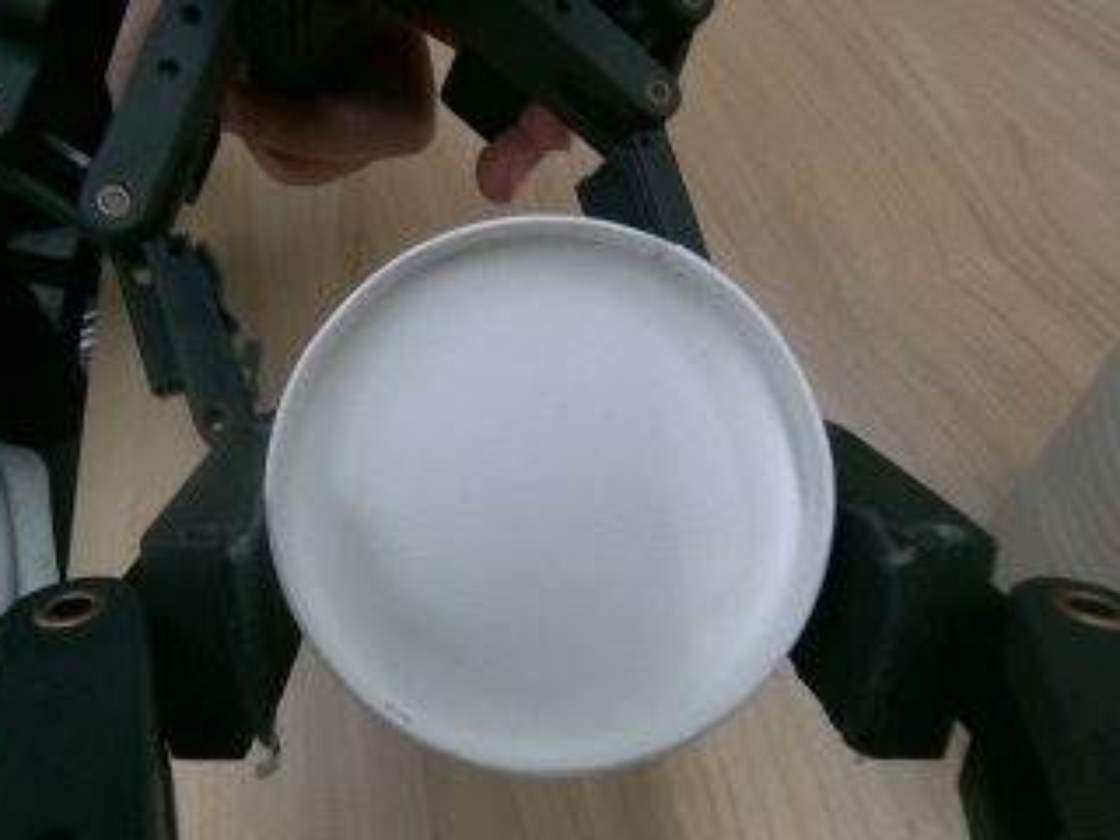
Tell me how wide the paper cup at 554,481 is.
(A) 0.06 m
(B) 0.11 m
(C) 0.21 m
(D) 0.41 m
Answer:
A
please estimate depth for the paper cup at 554,481
(A) 0.04 m
(B) 0.17 m
(C) 0.08 m
Answer:
C
